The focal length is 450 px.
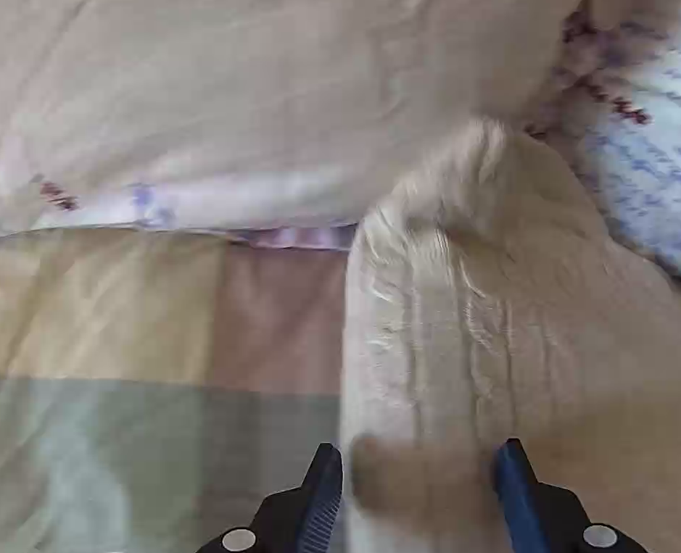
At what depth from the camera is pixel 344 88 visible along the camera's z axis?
0.14 m

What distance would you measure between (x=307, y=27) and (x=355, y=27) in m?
0.01

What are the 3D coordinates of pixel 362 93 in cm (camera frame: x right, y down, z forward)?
(0.5, -6.2, 14.3)

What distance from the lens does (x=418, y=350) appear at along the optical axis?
12.9cm

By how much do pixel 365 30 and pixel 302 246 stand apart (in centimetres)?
10.0

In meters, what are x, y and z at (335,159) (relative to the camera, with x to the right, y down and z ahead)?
(-0.003, -0.042, 0.160)

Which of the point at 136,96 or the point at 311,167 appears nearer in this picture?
the point at 136,96

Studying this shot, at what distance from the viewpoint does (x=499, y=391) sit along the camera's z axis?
0.12m

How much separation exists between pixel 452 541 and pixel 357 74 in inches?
5.57

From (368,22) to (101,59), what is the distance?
79 millimetres

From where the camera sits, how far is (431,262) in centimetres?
14.6

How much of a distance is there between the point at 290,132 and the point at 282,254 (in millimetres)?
65

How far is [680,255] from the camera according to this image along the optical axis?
0.607ft

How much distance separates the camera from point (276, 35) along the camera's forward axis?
0.12 metres

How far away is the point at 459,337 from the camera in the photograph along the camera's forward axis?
0.13m

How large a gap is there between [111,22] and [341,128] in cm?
8.6

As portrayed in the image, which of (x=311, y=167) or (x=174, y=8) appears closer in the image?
(x=174, y=8)

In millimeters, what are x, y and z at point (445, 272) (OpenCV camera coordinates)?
(34, -2, 144)

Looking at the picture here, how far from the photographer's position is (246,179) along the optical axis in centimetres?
15.7

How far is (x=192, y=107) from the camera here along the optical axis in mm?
125
